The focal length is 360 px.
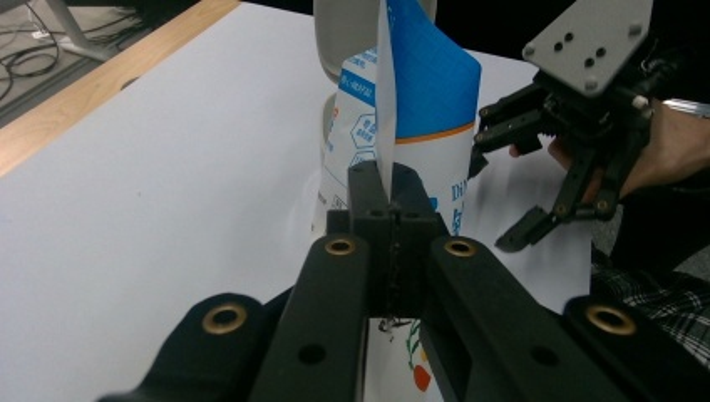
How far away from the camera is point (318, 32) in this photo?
22.8 cm

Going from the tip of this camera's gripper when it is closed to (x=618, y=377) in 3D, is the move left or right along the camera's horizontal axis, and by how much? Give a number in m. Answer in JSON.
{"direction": "right", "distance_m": 0.028}

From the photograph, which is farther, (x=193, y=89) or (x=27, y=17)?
(x=27, y=17)

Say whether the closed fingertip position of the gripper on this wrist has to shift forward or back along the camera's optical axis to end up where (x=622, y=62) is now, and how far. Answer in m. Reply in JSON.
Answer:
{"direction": "forward", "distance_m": 0.068}

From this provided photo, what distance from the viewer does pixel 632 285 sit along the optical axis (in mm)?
378

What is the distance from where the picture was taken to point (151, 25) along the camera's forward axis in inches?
70.63

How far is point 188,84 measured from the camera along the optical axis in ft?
1.388

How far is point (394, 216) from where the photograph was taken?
0.300ft

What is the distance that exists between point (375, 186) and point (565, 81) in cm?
15.5

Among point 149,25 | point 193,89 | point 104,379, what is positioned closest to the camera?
point 104,379

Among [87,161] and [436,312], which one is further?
[87,161]

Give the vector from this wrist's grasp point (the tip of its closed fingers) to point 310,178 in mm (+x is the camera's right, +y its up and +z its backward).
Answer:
(-51, 23, -224)

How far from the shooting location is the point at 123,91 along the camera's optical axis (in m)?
0.416

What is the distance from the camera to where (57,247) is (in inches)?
11.34

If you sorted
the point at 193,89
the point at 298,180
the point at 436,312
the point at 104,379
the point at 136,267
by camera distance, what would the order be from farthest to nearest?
1. the point at 193,89
2. the point at 298,180
3. the point at 136,267
4. the point at 104,379
5. the point at 436,312

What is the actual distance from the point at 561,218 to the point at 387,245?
19.0cm

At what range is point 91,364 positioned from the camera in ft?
0.769

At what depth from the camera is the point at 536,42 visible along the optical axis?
21.2 centimetres

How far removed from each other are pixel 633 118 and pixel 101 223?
0.395 meters

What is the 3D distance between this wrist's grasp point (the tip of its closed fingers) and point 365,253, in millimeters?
37

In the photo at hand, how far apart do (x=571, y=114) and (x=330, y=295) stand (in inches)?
9.24

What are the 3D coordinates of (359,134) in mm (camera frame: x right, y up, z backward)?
(2, 26, -142)

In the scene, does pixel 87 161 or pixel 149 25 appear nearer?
pixel 87 161

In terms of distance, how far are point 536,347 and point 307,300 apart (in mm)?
36

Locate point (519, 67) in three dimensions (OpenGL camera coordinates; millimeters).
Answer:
(203, 164, -445)

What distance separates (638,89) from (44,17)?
2426mm

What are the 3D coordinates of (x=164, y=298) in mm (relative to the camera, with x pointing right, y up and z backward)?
(-138, -71, -262)
